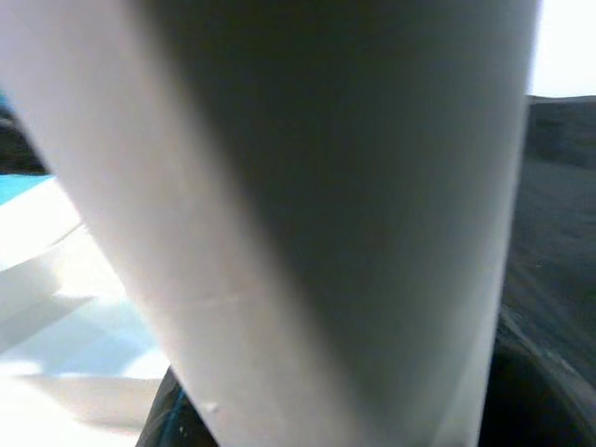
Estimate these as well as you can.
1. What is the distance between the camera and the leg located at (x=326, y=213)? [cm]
~4.6cm
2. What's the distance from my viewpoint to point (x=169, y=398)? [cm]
~6.6cm
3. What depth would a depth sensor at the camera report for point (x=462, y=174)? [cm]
~5.2cm
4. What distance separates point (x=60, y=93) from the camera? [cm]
~4.4cm
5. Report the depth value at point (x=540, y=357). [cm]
~6.0cm
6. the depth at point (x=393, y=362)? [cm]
~5.5cm
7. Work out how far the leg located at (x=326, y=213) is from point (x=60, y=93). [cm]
~3.4cm
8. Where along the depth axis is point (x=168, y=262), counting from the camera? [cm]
~5.2cm
